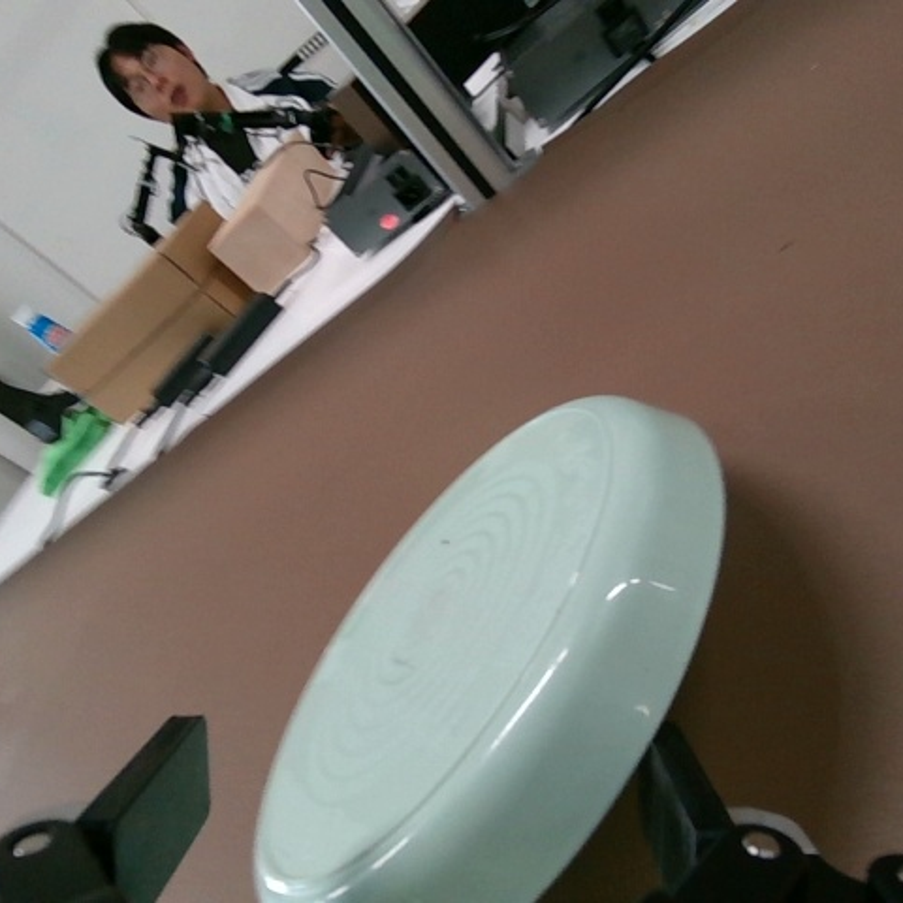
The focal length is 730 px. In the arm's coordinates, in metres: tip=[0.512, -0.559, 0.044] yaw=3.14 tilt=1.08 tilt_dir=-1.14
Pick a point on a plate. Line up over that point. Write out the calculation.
Plate: at (503, 640)
Where the gripper would land: (428, 737)
Gap right in the image: about 0.021 m
Gap up in the image: about 0.017 m
Image right, in the arm's axes = (cos(yaw), sin(yaw)) = (cos(3.14), sin(3.14)) = (-1.000, 0.002)
Image up, in the arm's axes = (-sin(yaw), cos(yaw)) = (-0.002, -1.000)
Move = gap right * image right + gap up * image up = 0.021 * (-1.000, 0.002) + 0.017 * (-0.002, -1.000) = (-0.021, -0.017) m
Goal = tip + move = (0.512, -0.559) + (-0.021, -0.017) = (0.491, -0.576) m
Distance to move = sqrt((-0.021)^2 + (-0.017)^2) = 0.027 m
Lined up already (within 0.02 m)? 0.027 >= 0.02, so no
